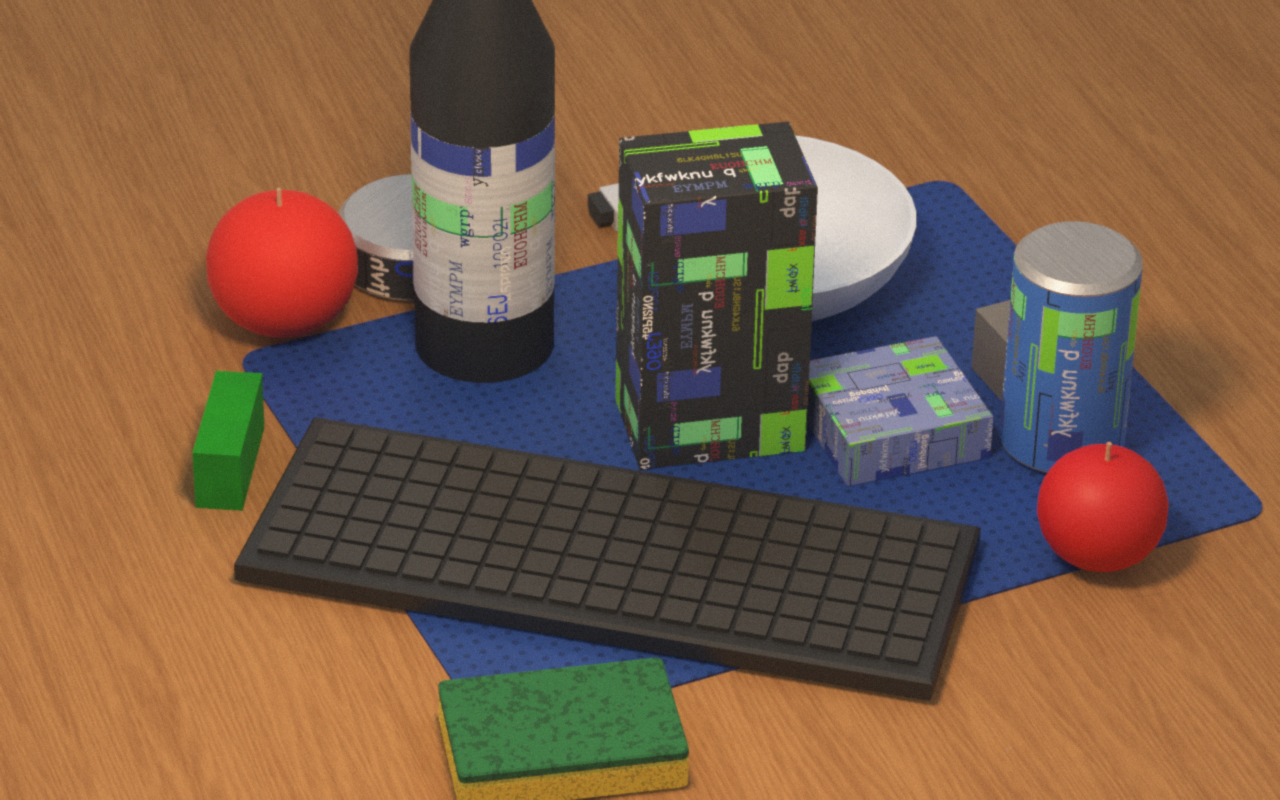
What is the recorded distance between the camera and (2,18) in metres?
2.571

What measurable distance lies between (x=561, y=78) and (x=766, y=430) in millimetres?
398

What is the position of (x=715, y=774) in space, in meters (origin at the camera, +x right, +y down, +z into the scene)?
(0.036, 0.179, 2.011)

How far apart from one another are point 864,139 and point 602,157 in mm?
156

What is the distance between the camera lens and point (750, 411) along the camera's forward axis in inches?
86.46

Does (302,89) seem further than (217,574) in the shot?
Yes

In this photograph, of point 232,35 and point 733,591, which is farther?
point 232,35

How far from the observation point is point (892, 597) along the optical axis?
6.868ft

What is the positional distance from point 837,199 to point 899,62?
0.194 m

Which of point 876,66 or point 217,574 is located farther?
point 876,66

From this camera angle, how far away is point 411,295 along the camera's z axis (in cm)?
232.2

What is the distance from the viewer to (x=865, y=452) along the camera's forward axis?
7.170ft

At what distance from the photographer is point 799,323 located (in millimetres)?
2169

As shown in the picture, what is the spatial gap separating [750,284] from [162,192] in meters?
0.430

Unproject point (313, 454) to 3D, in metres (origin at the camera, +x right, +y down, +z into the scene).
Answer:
(-0.170, 0.028, 2.183)

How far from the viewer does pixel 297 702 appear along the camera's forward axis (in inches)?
80.70

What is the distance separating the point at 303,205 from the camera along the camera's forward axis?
2268 mm
